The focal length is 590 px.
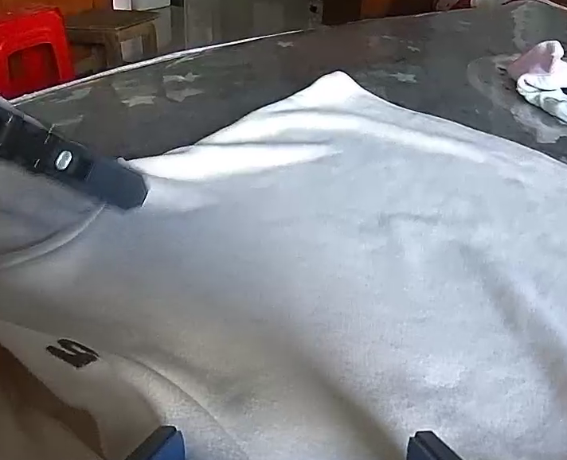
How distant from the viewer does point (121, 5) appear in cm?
372.6

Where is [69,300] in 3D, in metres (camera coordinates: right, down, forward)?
(-0.083, 0.026, 0.217)

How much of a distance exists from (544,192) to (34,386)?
0.277 m

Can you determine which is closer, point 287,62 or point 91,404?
point 91,404

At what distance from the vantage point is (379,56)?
552 millimetres

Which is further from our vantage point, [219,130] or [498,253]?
[219,130]

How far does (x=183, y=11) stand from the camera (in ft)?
12.884

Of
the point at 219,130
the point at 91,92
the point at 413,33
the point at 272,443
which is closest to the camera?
the point at 272,443

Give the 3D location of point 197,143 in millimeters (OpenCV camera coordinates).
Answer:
(-49, -50, 333)

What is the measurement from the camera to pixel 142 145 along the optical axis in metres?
0.358

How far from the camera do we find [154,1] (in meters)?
3.900

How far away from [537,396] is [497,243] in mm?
96

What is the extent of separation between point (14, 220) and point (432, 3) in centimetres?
399.2

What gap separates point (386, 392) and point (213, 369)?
0.189 ft

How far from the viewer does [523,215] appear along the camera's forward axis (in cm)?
28.9

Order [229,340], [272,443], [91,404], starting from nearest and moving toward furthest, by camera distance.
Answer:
[91,404] → [272,443] → [229,340]

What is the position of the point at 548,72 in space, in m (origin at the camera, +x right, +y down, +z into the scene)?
(0.227, -0.141, 0.465)

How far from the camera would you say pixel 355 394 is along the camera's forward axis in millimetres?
185

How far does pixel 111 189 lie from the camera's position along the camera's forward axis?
0.228m

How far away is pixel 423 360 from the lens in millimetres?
198

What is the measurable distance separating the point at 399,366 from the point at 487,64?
1.510 ft

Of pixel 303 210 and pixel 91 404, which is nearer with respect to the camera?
pixel 91 404

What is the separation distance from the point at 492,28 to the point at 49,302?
71.5cm
